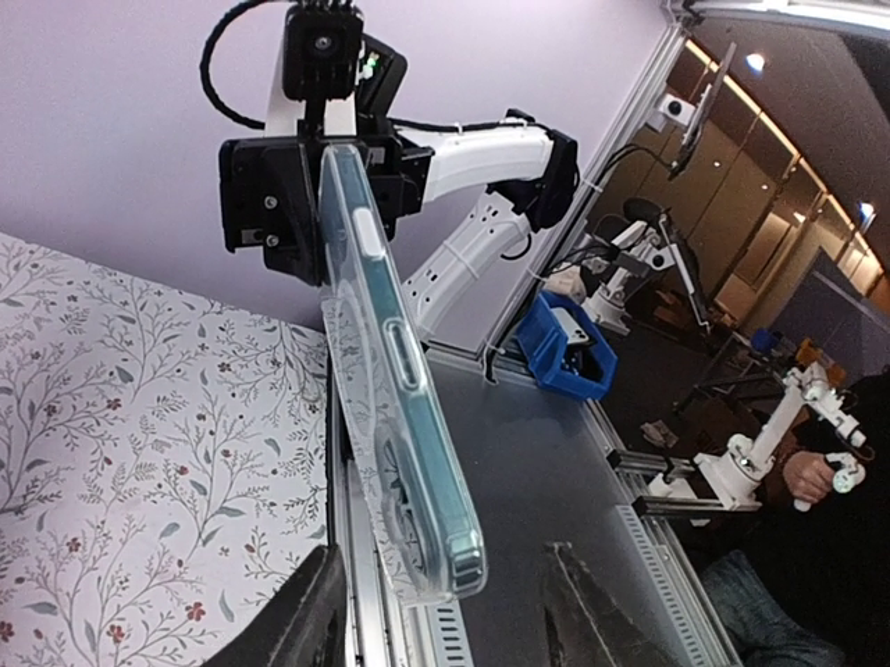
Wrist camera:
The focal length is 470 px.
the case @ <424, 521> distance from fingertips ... 12 mm
